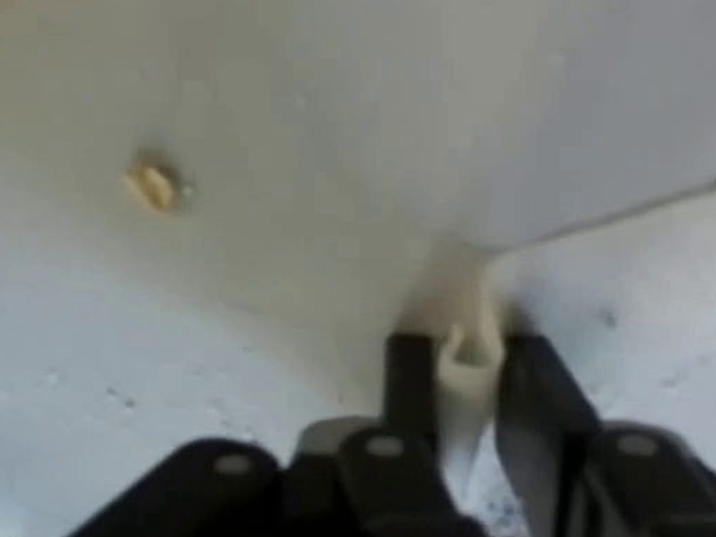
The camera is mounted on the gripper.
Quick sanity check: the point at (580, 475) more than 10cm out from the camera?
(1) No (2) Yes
(2)

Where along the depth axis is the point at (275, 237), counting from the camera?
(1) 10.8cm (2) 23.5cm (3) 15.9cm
(3)

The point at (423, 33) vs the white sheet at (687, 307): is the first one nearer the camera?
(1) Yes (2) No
(1)

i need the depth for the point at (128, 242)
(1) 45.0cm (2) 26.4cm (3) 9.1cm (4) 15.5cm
(4)

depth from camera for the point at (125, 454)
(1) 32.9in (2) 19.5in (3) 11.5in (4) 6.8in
(4)

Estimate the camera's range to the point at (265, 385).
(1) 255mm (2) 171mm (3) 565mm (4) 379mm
(2)

